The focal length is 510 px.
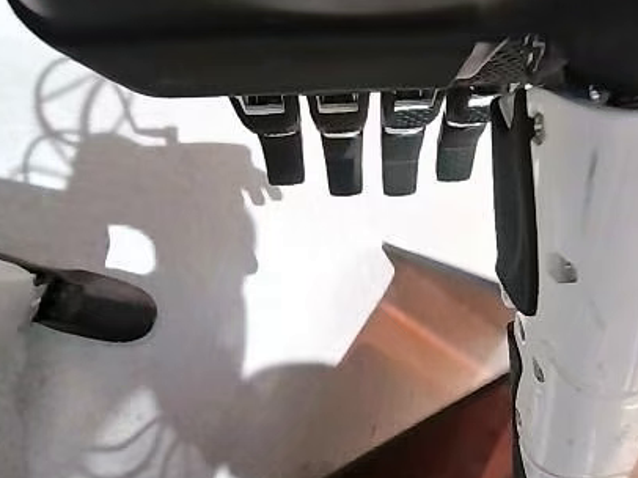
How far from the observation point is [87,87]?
57.5cm

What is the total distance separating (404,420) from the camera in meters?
0.676

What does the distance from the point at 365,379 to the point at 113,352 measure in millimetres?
298

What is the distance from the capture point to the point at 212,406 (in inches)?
23.88

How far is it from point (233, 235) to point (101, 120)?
187mm

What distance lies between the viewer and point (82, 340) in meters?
0.570

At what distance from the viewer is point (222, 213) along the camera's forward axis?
0.618 m

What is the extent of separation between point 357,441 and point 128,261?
354 mm

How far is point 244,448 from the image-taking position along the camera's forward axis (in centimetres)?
61.6

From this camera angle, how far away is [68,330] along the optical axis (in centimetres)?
54.1

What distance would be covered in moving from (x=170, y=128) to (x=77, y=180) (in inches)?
4.38

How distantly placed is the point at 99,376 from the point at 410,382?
0.374 metres

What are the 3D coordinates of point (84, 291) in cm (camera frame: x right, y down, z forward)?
(-22.6, 5.1, 52.7)

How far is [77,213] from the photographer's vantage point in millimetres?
571

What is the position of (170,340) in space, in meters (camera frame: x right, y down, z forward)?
(-0.164, 0.113, 0.595)

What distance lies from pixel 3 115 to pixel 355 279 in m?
0.423

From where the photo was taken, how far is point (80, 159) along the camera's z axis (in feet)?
1.879

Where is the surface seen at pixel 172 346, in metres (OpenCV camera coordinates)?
(-0.162, 0.120, 0.596)
